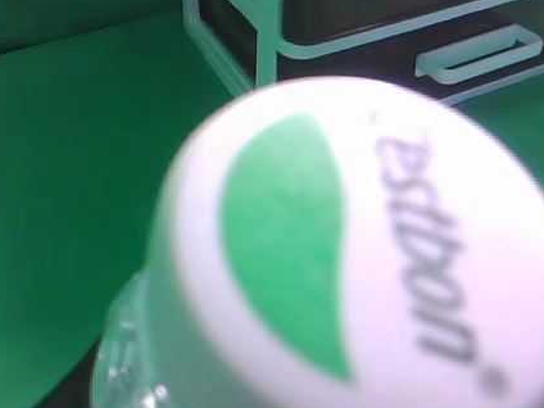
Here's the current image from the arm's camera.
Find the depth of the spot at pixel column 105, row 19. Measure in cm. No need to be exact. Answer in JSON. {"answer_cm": 62}
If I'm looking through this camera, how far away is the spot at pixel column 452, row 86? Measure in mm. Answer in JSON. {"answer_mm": 545}
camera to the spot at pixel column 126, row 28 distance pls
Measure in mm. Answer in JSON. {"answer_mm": 646}
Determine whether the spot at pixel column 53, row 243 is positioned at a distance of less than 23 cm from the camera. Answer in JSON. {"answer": false}
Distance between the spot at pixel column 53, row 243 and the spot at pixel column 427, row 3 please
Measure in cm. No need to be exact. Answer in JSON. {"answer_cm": 32}
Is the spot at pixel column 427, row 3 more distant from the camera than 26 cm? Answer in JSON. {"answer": true}
